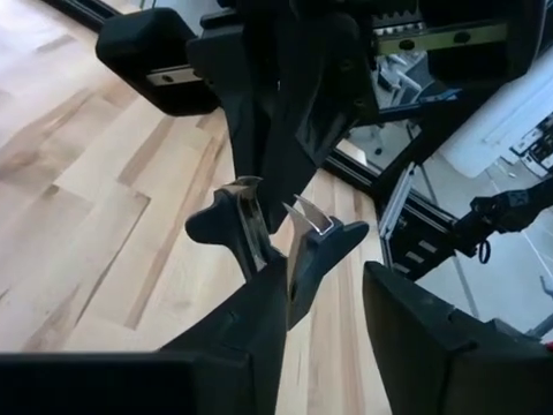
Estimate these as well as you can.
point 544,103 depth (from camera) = 3.68 metres
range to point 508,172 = 4.97 metres
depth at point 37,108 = 0.43 metres
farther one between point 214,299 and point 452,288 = point 452,288
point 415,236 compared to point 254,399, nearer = point 254,399
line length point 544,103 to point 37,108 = 4.53 metres
